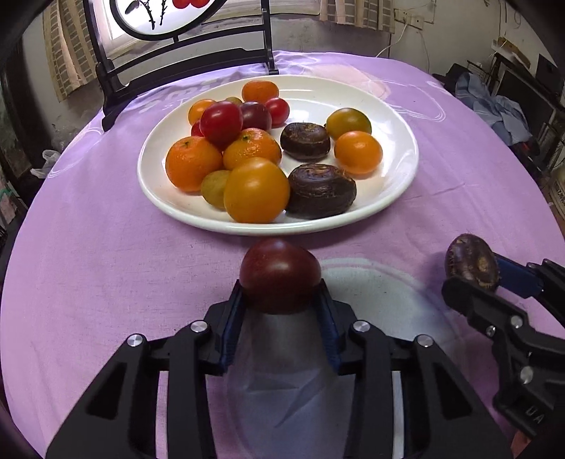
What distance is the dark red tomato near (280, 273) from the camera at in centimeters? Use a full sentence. The photo places the dark red tomato near (280, 273) at a depth of 9 cm.
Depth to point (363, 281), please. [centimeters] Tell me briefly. Point (363, 281) lies at roughly 12 cm from the camera.
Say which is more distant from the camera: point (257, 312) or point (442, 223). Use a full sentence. Measured from the camera, the farther of point (257, 312) and point (442, 223) is point (442, 223).
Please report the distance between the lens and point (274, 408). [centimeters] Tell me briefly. Measured from the camera, point (274, 408) is 9 cm away.
